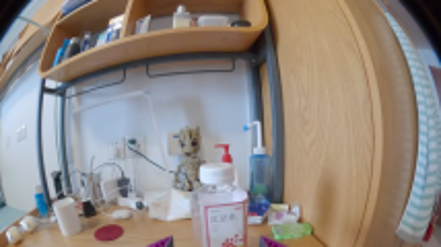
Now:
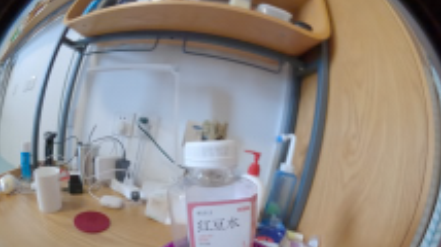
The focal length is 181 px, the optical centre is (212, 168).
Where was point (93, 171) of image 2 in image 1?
[101, 194]
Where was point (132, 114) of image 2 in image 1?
[122, 138]
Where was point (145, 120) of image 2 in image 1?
[133, 141]
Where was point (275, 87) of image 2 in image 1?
[235, 82]
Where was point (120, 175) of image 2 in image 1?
[124, 192]
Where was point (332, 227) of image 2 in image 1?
[307, 191]
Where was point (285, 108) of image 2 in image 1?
[250, 98]
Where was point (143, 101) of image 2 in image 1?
[127, 126]
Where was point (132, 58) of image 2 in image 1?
[108, 90]
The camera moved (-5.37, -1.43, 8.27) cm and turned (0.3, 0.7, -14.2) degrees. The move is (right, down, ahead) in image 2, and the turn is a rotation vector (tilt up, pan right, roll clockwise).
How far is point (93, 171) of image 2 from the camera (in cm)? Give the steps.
Match in image 1: (101, 194)
Lens distortion: too large to triangulate
Depth by eye ≈ 46.4 cm
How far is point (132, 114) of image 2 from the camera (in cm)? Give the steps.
Match in image 1: (122, 138)
Lens distortion: too large to triangulate
Depth by eye ≈ 55.1 cm
